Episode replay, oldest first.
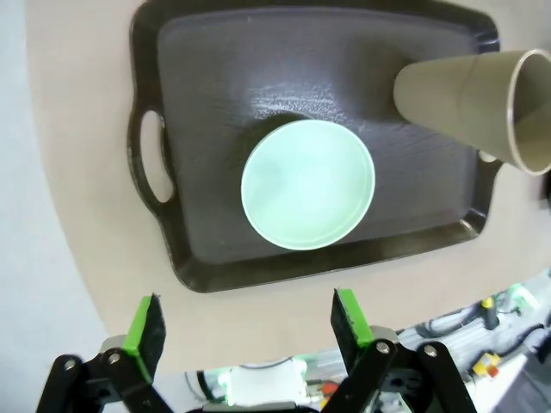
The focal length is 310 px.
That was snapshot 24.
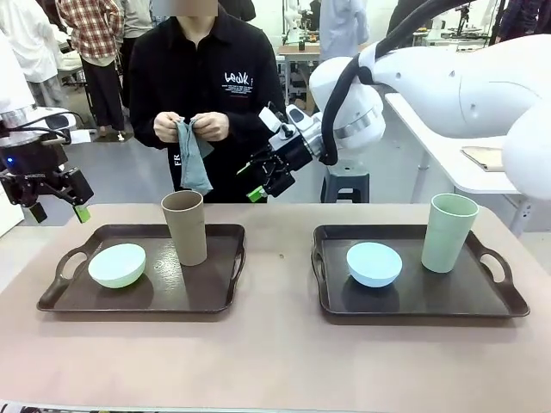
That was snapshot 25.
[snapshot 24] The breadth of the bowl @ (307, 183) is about 116 millimeters.
